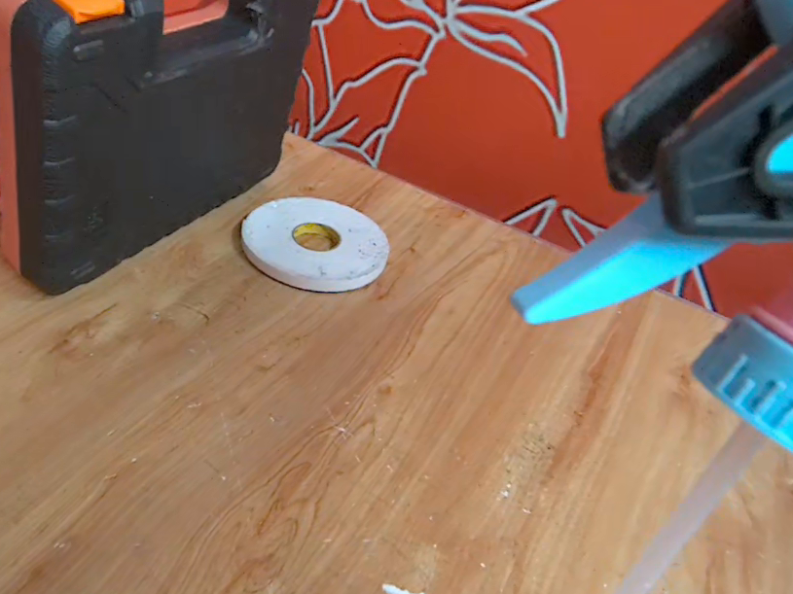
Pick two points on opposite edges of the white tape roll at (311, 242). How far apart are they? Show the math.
True size ~ 12.2 cm
Edge pixels: (241, 230), (387, 259)
Size in pixels = sqrt((387 - 241)**2 + (259 - 230)**2) = 149 px
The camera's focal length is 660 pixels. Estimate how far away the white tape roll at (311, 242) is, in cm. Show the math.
Depth = focal length * true size / size in pixels = 660 * 12.2 / 149 = 54.0 cm
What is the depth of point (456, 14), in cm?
65.6
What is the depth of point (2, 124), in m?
0.392
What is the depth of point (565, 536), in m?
0.359
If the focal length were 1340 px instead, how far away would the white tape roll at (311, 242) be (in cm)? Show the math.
Depth = focal length * true size / size in pixels = 1340 * 12.2 / 149 = 109.7 cm
